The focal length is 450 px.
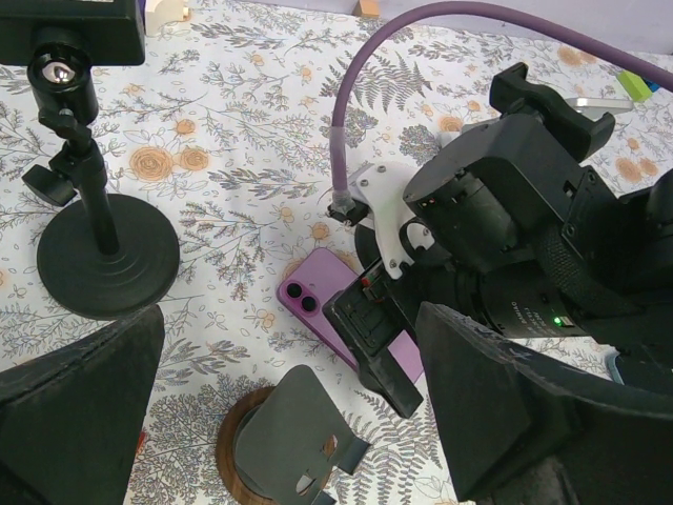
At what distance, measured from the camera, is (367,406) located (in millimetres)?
389

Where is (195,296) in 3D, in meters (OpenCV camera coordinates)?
(-0.122, 0.038, 0.380)

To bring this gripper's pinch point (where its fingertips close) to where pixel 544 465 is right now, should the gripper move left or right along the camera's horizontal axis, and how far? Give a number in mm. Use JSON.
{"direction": "right", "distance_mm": 50}

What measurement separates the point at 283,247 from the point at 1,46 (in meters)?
0.268

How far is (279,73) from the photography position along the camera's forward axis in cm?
51.9

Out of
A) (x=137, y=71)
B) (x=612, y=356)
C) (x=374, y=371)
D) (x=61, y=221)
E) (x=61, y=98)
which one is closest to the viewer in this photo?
(x=61, y=98)

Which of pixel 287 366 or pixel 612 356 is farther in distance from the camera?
pixel 612 356

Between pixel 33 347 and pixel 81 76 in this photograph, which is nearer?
pixel 81 76

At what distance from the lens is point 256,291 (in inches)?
15.72

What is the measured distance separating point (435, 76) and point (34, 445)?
61.7 centimetres

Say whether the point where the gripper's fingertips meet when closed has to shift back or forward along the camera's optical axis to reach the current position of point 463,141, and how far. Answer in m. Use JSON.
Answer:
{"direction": "forward", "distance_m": 0.080}

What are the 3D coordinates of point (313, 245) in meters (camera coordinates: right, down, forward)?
(-0.023, -0.006, 0.439)

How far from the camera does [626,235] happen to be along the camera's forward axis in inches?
8.80

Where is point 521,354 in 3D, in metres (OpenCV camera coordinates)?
(0.040, 0.022, 0.101)

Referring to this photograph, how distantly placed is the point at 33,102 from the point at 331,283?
33.2 centimetres

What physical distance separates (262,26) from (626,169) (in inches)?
20.26

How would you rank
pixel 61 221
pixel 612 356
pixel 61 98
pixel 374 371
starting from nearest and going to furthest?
pixel 61 98 < pixel 374 371 < pixel 61 221 < pixel 612 356

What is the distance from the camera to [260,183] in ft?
1.470

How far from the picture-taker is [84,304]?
1.103 feet

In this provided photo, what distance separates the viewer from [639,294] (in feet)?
0.637

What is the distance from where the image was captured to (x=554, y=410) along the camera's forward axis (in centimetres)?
7.4

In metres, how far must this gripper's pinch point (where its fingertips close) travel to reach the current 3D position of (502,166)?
0.117

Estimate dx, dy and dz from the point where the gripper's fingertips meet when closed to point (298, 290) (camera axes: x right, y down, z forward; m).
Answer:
(-0.020, 0.015, 0.261)

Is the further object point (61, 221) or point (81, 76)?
point (61, 221)

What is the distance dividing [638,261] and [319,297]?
26.2 centimetres

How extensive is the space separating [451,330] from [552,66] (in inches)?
27.74

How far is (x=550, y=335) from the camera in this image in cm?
24.7
